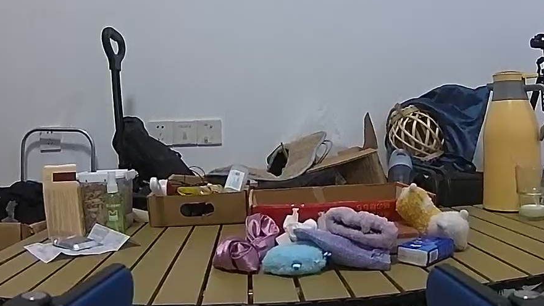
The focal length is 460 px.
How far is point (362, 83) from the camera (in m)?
1.603
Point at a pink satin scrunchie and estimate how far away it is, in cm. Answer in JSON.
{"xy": [239, 255], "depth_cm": 61.4}
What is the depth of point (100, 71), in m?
1.532
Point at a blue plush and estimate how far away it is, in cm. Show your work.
Position in the image: (294, 259)
Opposite edges: (262, 259), (328, 259)
Apparent size = 328 - 262 = 66 px
Real size ≈ 8.8 cm
Distance from the camera = focal length × real size / apparent size = 460 × 8.8 / 66 = 61.3 cm
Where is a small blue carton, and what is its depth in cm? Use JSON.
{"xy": [425, 251], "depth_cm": 60.1}
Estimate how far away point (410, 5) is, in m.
1.608
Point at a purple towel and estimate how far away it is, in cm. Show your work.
Position in the image: (360, 229)
Opposite edges: (321, 214), (397, 240)
Apparent size = √((397 - 321)² + (240 - 214)²) = 80 px
Real size ≈ 11.4 cm
Distance from the camera = focal length × real size / apparent size = 460 × 11.4 / 80 = 65.5 cm
